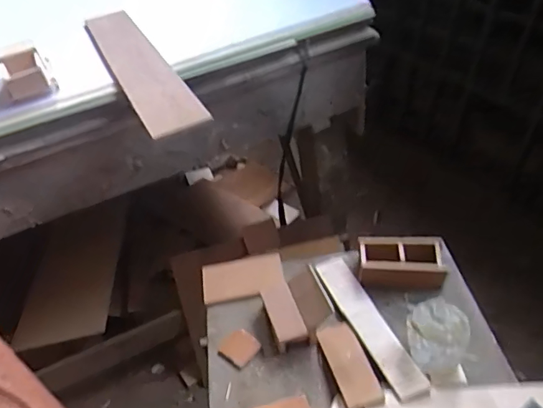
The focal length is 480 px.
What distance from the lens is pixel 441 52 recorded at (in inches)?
64.43

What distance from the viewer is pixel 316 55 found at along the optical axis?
90.1cm

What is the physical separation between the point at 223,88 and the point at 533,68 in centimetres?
102.4

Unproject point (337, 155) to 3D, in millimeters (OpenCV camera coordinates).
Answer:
(160, -117, 1161)

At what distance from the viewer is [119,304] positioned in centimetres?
122.3

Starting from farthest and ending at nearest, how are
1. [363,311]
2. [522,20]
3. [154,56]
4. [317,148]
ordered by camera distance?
[522,20], [317,148], [154,56], [363,311]

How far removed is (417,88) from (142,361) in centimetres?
127.6

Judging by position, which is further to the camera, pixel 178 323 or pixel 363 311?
pixel 178 323

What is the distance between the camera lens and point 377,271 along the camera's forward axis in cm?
63.0

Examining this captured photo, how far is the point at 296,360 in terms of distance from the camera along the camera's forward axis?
0.57 m

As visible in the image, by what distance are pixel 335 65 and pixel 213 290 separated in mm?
518

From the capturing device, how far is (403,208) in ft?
5.13

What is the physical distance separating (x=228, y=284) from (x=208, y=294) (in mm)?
30

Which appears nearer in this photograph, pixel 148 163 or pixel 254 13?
pixel 148 163

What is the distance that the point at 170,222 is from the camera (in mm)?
1516

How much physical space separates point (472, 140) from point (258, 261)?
4.032ft

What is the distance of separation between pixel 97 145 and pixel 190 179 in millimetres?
922

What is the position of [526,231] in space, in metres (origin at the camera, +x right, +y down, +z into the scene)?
(0.741, 0.079, 1.397)

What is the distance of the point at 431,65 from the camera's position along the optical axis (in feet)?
5.49

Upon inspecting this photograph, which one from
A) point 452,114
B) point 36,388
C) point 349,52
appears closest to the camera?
point 36,388

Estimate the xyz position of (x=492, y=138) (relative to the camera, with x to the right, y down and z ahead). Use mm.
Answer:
(734, -216, 1598)

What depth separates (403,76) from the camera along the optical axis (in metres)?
1.75

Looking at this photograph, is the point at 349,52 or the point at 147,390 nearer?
the point at 349,52
